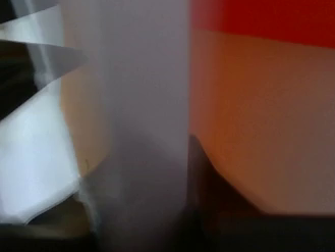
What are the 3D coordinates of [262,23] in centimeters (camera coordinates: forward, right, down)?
(14.4, 3.5, -3.8)

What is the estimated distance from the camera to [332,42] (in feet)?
0.400

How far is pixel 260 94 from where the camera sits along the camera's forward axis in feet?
0.496

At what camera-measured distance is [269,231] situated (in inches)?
1.32

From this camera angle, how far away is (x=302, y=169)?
0.140 metres

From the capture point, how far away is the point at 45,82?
9.59 inches

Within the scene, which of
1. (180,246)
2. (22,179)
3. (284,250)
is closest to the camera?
(284,250)

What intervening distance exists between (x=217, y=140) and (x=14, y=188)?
551 millimetres

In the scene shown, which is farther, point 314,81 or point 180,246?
point 314,81

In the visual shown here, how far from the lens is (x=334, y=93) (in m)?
0.124

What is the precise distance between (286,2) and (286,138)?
4.8 cm

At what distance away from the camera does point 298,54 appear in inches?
5.25

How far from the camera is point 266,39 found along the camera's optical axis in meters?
0.144

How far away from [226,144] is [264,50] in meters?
0.045

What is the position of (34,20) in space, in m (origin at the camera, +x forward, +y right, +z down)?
(0.280, -0.094, -0.074)

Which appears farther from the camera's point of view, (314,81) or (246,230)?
(314,81)

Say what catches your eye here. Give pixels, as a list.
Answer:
- grey strip (136, 55)

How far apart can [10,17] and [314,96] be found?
22.5 cm
